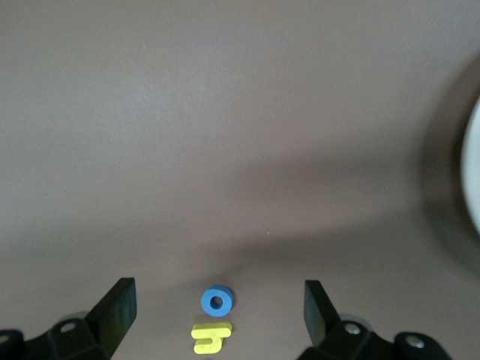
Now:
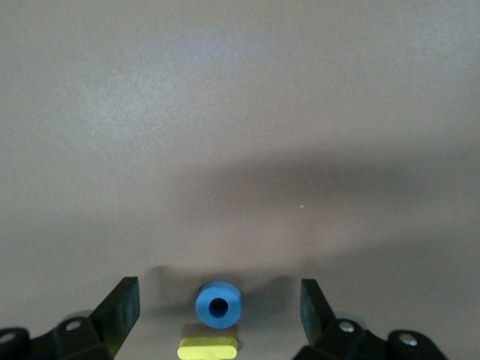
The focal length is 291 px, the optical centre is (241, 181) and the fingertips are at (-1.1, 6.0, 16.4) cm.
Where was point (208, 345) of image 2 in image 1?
[211, 328]
